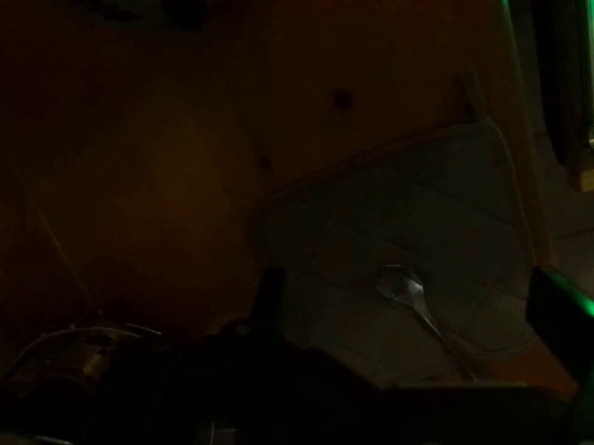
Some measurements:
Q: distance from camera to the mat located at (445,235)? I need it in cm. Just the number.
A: 35.7
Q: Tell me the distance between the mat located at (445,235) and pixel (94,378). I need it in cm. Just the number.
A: 28.8
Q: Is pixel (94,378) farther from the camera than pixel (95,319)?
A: No.
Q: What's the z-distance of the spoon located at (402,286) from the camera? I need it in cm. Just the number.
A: 37.1
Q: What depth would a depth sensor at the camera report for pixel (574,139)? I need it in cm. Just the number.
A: 45.8
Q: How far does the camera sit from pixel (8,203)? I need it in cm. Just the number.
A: 38.8
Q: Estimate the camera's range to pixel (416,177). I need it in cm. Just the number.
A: 34.5
